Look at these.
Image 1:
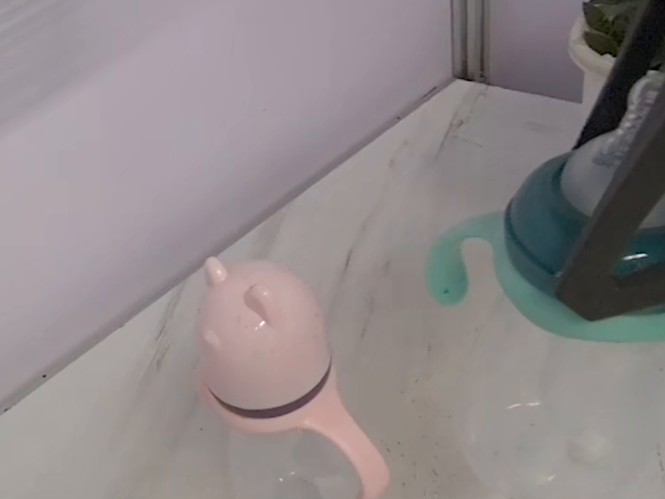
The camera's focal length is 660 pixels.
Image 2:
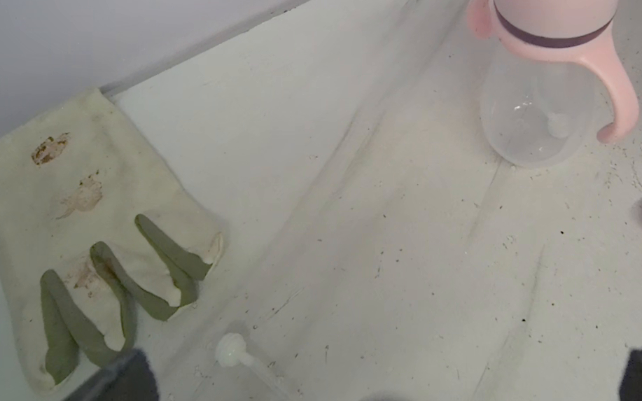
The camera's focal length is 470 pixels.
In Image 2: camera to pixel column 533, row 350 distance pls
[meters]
0.29
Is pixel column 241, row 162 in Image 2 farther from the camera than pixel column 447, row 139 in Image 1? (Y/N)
N.
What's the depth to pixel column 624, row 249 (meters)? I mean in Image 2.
0.30
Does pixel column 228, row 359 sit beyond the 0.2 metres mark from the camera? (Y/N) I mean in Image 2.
Y.
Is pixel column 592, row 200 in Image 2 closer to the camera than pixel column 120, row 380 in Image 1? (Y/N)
Y.
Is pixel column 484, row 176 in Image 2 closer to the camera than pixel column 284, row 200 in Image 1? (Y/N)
Y.
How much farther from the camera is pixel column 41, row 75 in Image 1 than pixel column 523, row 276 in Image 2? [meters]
0.20
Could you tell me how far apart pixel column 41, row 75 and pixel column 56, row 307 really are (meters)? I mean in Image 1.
0.19
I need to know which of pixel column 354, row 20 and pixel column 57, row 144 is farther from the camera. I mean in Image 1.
pixel column 354, row 20
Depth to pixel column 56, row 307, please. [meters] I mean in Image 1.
0.58
